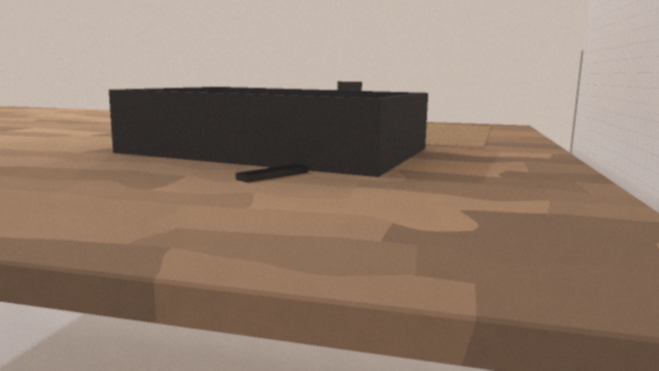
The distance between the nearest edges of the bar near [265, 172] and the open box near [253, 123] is 4 millimeters.
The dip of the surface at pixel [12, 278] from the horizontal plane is 90 deg.
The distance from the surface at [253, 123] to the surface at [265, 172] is 101 millimeters.
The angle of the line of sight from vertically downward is 78 deg.
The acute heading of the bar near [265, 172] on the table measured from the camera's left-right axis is 46 deg.
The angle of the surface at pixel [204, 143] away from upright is 0 deg.
